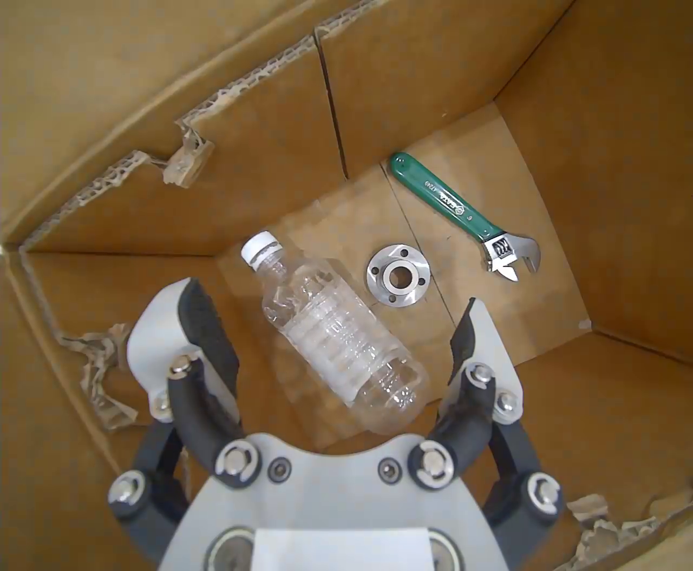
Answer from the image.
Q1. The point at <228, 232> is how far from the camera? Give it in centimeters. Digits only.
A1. 21

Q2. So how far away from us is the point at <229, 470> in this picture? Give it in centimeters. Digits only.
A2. 6

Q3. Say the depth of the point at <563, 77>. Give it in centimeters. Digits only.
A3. 15

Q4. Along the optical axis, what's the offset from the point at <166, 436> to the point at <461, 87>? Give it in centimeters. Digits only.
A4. 9

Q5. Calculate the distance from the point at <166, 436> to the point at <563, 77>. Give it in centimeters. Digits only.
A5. 27

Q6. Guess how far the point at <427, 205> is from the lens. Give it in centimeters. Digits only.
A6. 23

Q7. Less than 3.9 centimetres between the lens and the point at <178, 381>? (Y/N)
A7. N

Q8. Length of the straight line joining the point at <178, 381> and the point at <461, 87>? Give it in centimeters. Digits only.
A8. 23

